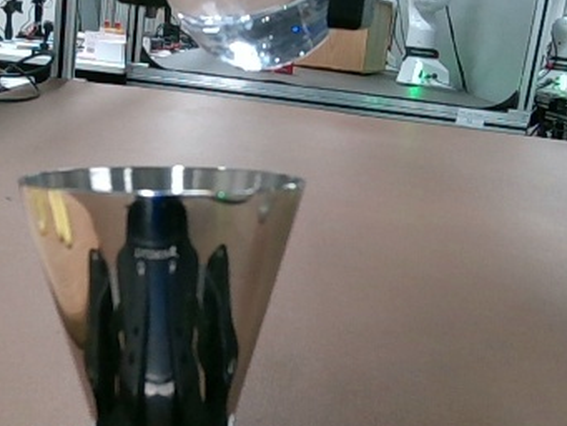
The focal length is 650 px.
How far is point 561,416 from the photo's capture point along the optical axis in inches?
11.74

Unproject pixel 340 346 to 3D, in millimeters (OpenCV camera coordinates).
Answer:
(27, 65, 328)

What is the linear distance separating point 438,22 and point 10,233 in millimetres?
2384

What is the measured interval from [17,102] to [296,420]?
82.5 centimetres

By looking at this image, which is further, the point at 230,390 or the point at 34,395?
the point at 34,395

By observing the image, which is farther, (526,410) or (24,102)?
(24,102)

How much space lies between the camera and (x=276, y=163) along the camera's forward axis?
0.739m

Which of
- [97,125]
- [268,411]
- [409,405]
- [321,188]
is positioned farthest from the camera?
[97,125]

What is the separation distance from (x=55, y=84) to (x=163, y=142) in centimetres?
54.6

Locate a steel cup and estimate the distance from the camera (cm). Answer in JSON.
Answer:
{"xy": [162, 273], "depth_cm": 9.3}

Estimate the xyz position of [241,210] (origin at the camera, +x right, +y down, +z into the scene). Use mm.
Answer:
(-6, 0, 97)

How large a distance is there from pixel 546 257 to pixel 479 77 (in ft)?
6.427

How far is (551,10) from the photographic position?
1889 mm

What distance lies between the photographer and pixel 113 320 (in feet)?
0.315

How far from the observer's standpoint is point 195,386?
3.97 inches

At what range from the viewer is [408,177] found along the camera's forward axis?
76.5 centimetres

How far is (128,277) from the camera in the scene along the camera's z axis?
9.3 centimetres

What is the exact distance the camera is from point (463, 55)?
2.520 metres
